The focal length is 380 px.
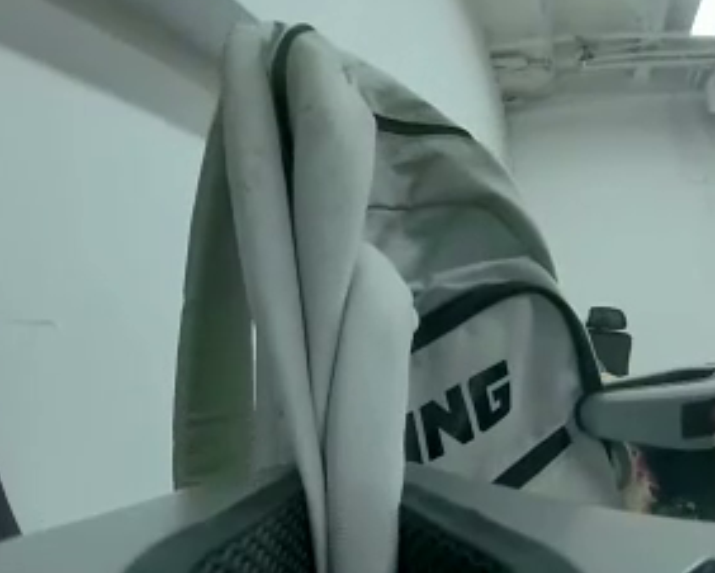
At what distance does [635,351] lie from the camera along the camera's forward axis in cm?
272.6

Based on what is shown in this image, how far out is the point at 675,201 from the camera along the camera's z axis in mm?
2608

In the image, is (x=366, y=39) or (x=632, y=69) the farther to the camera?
(x=632, y=69)

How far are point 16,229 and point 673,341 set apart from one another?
3.724 m

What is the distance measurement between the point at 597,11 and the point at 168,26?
2.844 metres

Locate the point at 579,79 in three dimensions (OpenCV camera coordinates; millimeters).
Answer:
(1867, -1702, 2736)

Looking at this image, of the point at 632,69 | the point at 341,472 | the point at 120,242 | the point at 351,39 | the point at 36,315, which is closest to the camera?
the point at 341,472

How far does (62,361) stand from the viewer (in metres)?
0.407

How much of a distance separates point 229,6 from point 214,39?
80 mm

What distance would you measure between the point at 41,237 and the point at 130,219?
130 mm

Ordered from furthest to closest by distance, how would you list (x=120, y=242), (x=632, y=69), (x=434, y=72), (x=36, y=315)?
(x=632, y=69)
(x=434, y=72)
(x=120, y=242)
(x=36, y=315)

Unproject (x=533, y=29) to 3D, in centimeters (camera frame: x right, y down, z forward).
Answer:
(119.6, -170.1, 215.4)

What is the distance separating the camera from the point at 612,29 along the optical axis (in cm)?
213.2

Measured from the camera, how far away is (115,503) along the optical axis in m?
0.462

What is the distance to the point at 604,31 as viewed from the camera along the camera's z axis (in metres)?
2.176

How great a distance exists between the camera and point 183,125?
55.1 cm

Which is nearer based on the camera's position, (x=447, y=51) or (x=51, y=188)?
(x=51, y=188)

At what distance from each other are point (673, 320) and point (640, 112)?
1.749 m

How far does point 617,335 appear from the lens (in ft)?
8.526

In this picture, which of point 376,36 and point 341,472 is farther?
point 376,36

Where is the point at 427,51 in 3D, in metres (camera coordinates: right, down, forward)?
(0.258, -0.837, 1.234)

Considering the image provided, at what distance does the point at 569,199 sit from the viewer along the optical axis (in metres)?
2.997

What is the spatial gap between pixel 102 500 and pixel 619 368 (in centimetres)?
311.2
